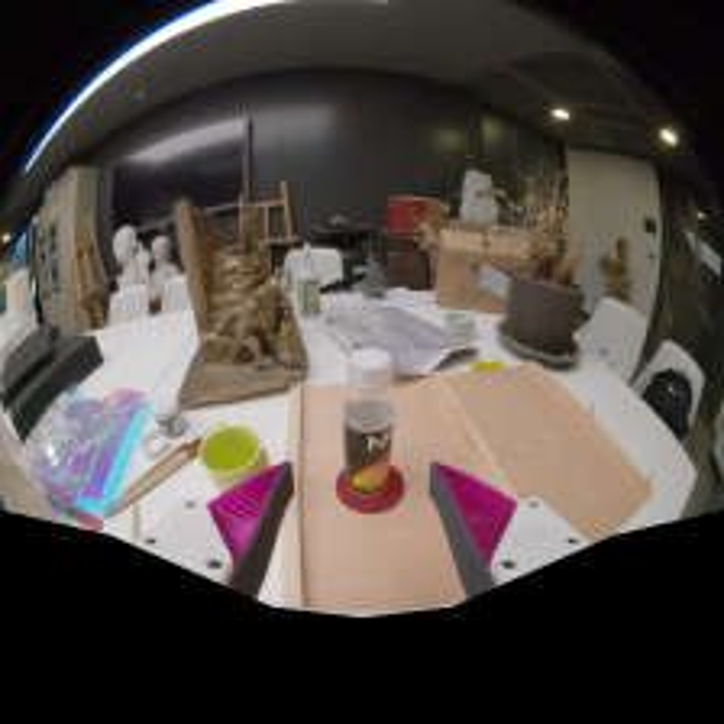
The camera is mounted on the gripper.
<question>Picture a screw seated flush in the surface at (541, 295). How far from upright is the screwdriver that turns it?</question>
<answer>86 degrees</answer>
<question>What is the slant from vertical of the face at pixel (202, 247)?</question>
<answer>5 degrees</answer>
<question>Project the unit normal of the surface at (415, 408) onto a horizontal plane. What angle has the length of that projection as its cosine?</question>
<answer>89 degrees</answer>
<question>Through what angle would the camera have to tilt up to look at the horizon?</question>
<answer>30 degrees</answer>
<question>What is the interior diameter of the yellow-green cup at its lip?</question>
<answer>2.9 inches</answer>
